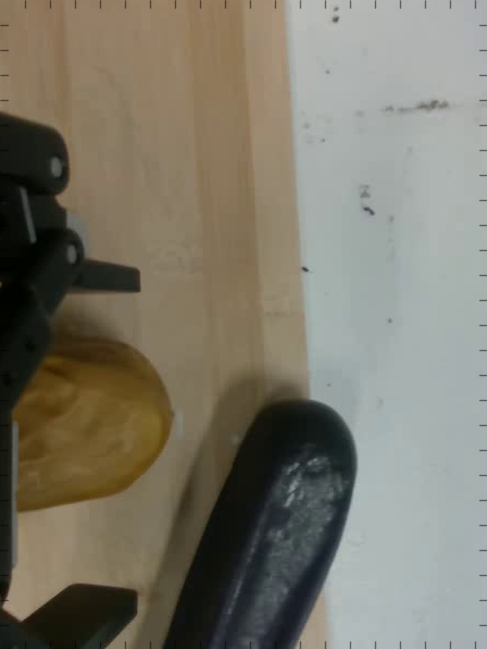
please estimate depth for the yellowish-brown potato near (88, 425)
around 0.190 m
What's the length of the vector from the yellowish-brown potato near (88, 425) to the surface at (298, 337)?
around 0.114 m
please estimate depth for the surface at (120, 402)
around 0.195 m
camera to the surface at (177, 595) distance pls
around 0.259 m
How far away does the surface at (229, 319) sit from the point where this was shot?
around 0.266 m
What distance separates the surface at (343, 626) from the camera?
around 0.294 m
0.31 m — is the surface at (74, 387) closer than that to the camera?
yes
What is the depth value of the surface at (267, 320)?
around 0.272 m
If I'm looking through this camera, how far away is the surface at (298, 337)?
around 0.278 m
